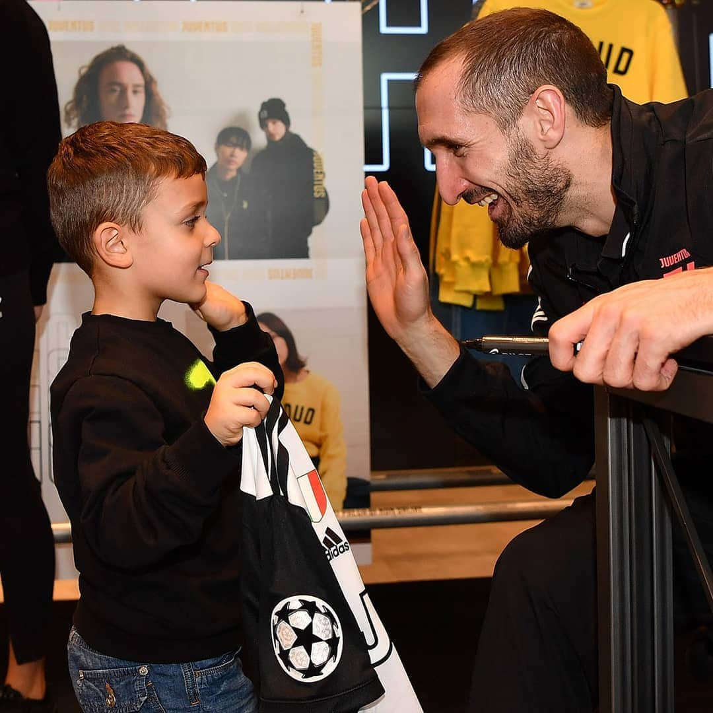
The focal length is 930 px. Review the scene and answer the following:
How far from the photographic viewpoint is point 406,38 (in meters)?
3.08

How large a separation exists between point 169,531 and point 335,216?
169 centimetres

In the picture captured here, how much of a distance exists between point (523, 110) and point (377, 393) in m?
1.84

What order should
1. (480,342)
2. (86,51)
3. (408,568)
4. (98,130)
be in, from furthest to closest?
(408,568)
(86,51)
(98,130)
(480,342)

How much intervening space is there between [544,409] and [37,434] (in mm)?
1535

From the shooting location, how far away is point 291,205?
2.68 meters

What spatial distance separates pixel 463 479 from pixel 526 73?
1582 millimetres

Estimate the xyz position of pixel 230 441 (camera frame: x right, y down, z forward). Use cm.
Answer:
(-15, 10, 112)

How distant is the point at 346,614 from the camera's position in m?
1.19

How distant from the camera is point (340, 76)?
263 cm

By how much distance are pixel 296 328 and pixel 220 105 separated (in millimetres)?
665

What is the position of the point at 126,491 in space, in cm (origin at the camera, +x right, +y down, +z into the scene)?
(-28, 16, 112)

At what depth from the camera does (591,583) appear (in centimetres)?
130

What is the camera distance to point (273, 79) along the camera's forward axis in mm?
2631

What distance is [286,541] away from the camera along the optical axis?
47.0 inches

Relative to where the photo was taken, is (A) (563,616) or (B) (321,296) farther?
(B) (321,296)

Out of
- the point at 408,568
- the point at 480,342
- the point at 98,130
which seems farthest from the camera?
the point at 408,568

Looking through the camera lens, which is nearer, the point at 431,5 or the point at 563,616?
the point at 563,616

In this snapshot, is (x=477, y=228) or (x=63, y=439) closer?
(x=63, y=439)

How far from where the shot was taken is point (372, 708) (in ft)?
3.95

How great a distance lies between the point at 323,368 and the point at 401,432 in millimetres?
765

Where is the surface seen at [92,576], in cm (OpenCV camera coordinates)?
(-36, 30, 128)

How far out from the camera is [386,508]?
2.59m
